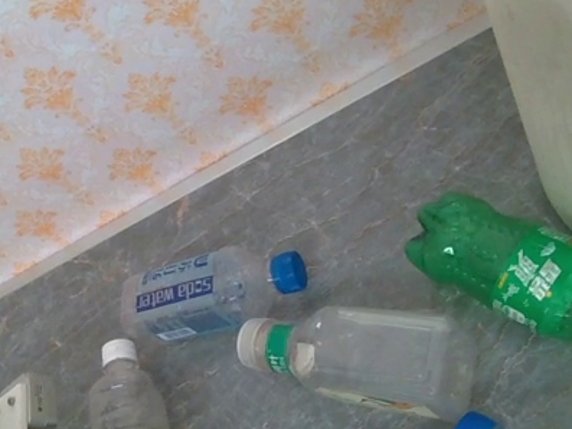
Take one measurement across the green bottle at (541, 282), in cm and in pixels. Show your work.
Physical size ~ 5.6 cm
Endpoints: (525, 322), (561, 233)
Apparent size = sqrt((561 - 525)**2 + (322 - 233)**2) = 96 px
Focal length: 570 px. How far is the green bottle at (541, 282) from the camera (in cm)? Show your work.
Depth = focal length * physical size / apparent size = 570 * 5.6 / 96 = 33.2 cm
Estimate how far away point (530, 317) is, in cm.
32.5
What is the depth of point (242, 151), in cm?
58.9
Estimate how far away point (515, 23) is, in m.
0.232
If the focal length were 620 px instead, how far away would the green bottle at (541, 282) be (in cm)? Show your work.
Depth = focal length * physical size / apparent size = 620 * 5.6 / 96 = 36.2 cm
